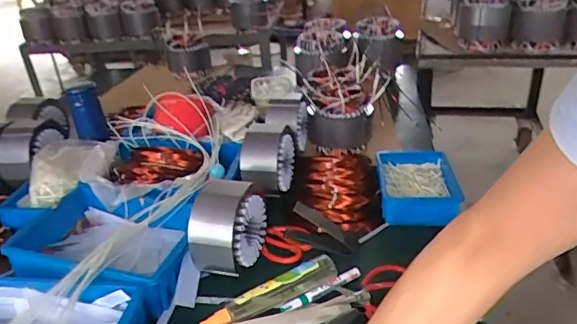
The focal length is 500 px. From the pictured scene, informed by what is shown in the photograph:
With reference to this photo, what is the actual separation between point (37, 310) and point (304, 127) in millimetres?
662

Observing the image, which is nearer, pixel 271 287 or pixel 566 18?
pixel 271 287

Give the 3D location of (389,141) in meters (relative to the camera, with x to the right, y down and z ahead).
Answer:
(0.257, -0.053, 1.272)

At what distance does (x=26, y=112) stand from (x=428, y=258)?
3.333ft

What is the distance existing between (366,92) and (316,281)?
564 mm

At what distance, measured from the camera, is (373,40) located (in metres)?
1.56

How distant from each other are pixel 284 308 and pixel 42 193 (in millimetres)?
533

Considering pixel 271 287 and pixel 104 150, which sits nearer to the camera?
pixel 271 287

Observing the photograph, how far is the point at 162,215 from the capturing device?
2.749ft

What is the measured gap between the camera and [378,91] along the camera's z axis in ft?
3.77

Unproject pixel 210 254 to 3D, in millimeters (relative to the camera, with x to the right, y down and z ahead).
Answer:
(-117, 141, 759)

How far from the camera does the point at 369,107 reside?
3.830ft

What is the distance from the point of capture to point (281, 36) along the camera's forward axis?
258.3 cm

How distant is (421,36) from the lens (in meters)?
1.73

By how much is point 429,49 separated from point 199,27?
924 millimetres

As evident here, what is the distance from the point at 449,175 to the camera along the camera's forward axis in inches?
38.88

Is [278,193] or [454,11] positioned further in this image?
[454,11]

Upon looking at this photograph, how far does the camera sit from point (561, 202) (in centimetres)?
35.1

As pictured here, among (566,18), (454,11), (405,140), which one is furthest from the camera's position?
(454,11)

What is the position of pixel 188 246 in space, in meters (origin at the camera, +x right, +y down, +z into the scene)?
(-0.153, 0.129, 0.765)

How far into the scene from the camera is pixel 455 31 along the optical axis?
5.671ft

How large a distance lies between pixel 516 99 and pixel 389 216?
1.90 metres

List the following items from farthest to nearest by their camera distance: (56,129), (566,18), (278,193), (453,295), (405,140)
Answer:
(566,18)
(405,140)
(56,129)
(278,193)
(453,295)
